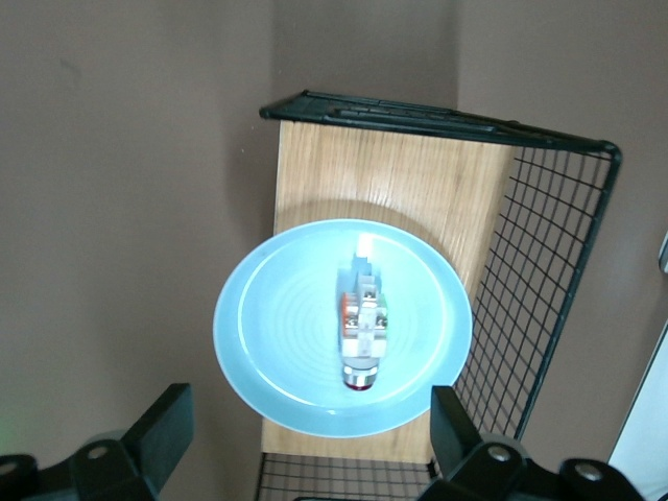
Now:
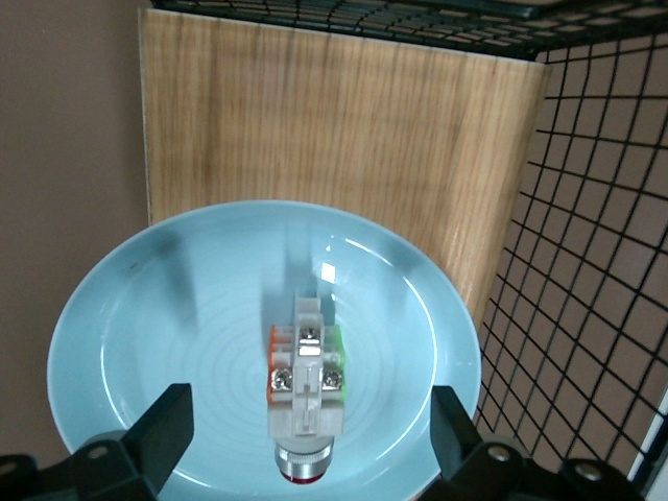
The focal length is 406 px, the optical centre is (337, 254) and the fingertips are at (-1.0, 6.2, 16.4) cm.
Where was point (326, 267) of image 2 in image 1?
[376, 259]
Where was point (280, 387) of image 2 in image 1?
[351, 326]
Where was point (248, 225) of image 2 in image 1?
[333, 234]
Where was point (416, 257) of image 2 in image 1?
[433, 254]
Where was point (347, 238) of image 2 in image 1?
[390, 242]
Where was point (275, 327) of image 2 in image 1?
[345, 293]
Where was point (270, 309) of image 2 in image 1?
[342, 283]
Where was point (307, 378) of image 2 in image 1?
[367, 320]
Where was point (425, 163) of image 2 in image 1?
[439, 196]
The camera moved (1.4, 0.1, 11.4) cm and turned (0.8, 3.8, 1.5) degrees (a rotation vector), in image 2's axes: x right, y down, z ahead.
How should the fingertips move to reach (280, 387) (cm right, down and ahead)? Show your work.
In image 1: (351, 326)
Lens distortion: small
With the camera's turn undone = (351, 326) rotated by (-0.8, -3.8, -1.5) degrees = (326, 332)
Shift in y = 332 - 387 = -55 px
Pixels from centre = 332 - 254 = 78 px
Depth = (focal length * move down - pixels from centre * move ahead) / shift = (406 * 0.1 - 78 * 11.4) / (-55) = (40.6 - 889.2) / (-55) = -848.6 / (-55) = 15.4 cm
Right of the camera = (x - centre x) * depth / focal length = (280 - 337) * 15.4 / 406 = -2.2 cm
Down from the camera = (y - centre y) * depth / focal length = (387 - 254) * 15.4 / 406 = 5.0 cm
From the fingertips = (right, down, depth) - fingertips = (-2.2, 5.0, 15.4) - (-1.0, 6.2, 16.4) = (-1.2, -1.2, -1.0) cm
Would closing now pinch that exact spot? maybe
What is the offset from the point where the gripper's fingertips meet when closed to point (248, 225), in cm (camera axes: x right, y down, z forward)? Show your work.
In image 1: (333, 234)
Lens distortion: small
With the camera's turn undone = (333, 234) rotated by (-0.8, -3.8, -1.5) degrees = (306, 240)
Shift in x = 306 - 248 = 58 px
Pixels from centre = 306 - 337 = -31 px
Depth = (focal length * move right - pixels from centre * move ahead) / shift = (406 * 1.4 - (-31) * 11.4) / 58 = (568.4 - (-353.4)) / 58 = 921.8 / 58 = 15.9 cm
Right of the camera = (x - centre x) * depth / focal length = (248 - 337) * 15.9 / 406 = -3.5 cm
Down from the camera = (y - centre y) * depth / focal length = (225 - 254) * 15.9 / 406 = -1.1 cm
From the fingertips = (right, down, depth) - fingertips = (-3.5, -1.1, 15.9) - (-1.0, 6.2, 16.4) = (-2.5, -7.3, -0.5) cm
Would closing now pinch that exact spot? no
